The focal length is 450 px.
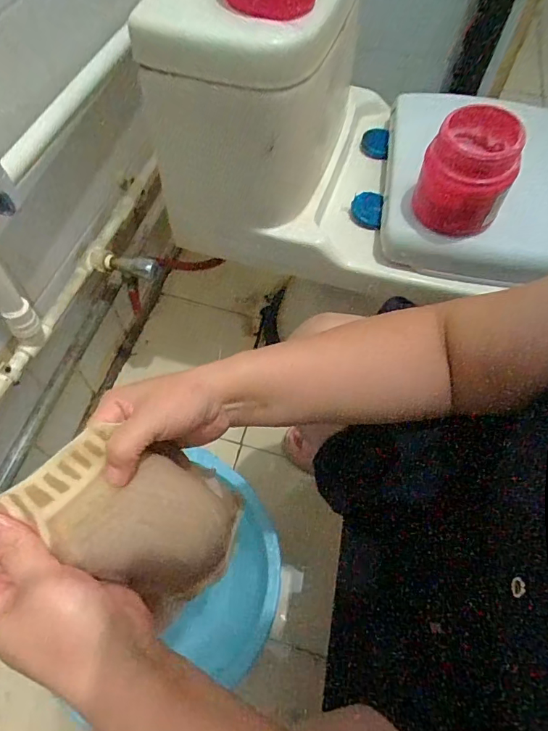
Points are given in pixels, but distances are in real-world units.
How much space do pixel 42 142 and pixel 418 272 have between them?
525mm

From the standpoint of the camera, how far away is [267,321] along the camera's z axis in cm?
106.5

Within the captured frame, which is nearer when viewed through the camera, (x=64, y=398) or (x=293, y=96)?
(x=293, y=96)

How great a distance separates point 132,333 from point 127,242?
0.19 metres

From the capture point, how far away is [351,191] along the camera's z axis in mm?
653

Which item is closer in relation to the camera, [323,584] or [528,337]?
[528,337]

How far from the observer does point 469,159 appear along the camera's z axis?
459 millimetres

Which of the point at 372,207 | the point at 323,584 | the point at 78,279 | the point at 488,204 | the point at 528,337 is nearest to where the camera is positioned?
the point at 528,337

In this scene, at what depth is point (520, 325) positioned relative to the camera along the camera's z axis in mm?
352

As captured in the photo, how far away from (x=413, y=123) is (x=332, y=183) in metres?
0.17

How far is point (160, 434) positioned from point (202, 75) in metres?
0.35

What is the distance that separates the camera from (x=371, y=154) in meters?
0.70

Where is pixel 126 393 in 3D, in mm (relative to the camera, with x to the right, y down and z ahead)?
(-101, 19, 309)

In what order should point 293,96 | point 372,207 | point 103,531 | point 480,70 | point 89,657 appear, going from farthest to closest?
point 480,70 → point 372,207 → point 293,96 → point 103,531 → point 89,657

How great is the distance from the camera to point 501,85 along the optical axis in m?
1.07

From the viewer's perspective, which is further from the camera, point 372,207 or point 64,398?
point 64,398

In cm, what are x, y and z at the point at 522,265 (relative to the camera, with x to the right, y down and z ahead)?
(30.4, -12.2, 55.1)

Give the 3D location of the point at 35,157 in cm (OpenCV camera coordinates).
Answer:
(-32.0, -27.8, 60.3)

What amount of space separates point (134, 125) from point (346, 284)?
33.0cm

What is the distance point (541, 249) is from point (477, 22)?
565 mm

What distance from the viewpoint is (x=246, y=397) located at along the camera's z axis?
0.33 m

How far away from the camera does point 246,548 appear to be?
65.0cm

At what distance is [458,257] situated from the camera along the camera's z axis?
0.56 metres
